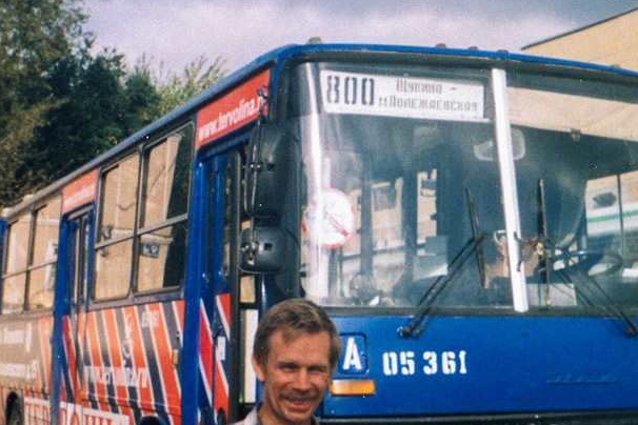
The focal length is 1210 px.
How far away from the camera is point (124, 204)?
966 centimetres

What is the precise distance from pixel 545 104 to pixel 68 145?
4412 centimetres

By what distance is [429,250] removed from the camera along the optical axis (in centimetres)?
654

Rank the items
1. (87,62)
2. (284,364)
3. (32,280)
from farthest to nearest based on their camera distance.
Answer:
(87,62), (32,280), (284,364)

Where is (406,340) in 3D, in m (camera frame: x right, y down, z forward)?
(0.46, 0.66, 6.25)

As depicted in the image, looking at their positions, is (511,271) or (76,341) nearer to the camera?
(511,271)

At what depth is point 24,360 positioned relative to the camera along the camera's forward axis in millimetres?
12959

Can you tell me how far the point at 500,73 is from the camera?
694cm

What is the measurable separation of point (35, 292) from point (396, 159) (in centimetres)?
713

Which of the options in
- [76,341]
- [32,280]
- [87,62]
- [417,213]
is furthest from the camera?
[87,62]

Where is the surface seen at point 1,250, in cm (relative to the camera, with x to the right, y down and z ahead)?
(-384, 47, 1490)

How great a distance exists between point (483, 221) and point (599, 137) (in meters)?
1.07

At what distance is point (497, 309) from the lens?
6.47 m

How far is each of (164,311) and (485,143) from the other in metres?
2.75

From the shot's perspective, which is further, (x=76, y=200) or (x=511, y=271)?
(x=76, y=200)

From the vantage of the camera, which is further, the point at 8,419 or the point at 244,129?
the point at 8,419

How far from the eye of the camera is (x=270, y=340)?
9.55ft

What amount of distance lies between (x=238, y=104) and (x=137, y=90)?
4731cm

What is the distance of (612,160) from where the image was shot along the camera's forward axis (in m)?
7.08

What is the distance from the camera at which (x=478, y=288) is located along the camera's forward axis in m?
6.48

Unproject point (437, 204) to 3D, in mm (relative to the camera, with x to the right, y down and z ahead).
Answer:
(636, -42, 6482)

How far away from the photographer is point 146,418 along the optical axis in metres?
8.54

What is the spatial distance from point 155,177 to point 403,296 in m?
3.16
